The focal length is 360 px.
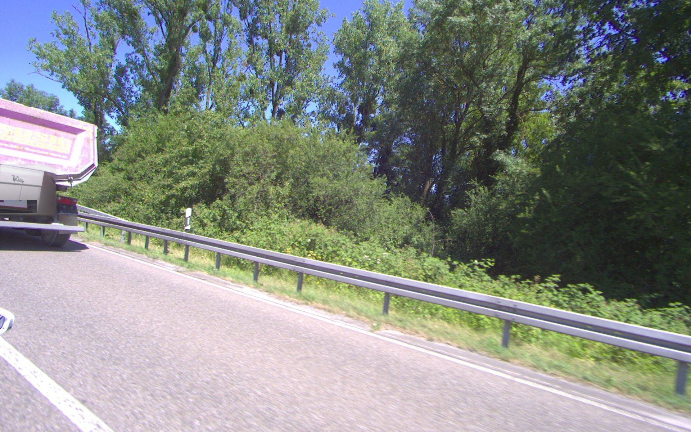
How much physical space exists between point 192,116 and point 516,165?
1864 centimetres

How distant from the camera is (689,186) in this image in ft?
29.5

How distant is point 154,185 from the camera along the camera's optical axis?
1669 centimetres

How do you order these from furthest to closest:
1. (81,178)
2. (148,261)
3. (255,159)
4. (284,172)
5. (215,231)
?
1. (284,172)
2. (255,159)
3. (215,231)
4. (148,261)
5. (81,178)

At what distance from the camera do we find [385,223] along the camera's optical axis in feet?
51.6

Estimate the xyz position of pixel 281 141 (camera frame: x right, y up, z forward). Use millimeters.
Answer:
(-2719, 3375, 14755)

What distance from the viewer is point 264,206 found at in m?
14.3

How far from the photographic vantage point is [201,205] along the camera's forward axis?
14144mm

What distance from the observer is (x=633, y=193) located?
34.7 ft

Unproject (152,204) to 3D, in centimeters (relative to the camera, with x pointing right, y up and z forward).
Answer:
(-892, 95, 1628)

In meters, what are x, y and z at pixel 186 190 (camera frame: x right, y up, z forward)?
(-6.89, 1.43, 15.21)

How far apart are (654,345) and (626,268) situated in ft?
29.8

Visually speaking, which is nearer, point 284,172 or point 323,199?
point 323,199

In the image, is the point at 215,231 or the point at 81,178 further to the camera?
the point at 215,231

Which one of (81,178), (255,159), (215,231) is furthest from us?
(255,159)

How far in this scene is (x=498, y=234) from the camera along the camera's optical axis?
2052 cm

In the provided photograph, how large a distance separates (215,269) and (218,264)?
182 cm

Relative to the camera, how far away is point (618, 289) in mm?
10708

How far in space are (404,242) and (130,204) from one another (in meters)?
13.4

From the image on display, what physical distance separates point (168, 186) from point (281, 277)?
32.6 ft

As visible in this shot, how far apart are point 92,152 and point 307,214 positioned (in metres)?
10.3

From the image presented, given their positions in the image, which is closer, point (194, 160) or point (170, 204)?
point (170, 204)

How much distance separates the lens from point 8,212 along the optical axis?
28.1 ft
